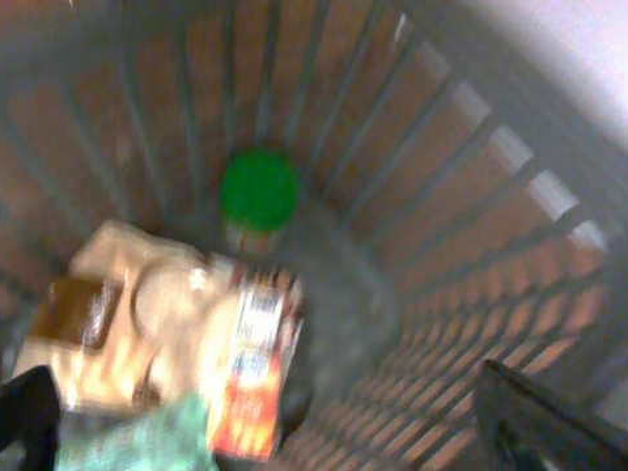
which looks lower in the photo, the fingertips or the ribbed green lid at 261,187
the fingertips
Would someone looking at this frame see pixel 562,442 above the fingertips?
no
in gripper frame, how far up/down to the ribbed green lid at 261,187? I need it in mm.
52 down
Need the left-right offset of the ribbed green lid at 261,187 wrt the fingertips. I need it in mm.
7 left
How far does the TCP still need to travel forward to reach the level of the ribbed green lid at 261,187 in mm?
279
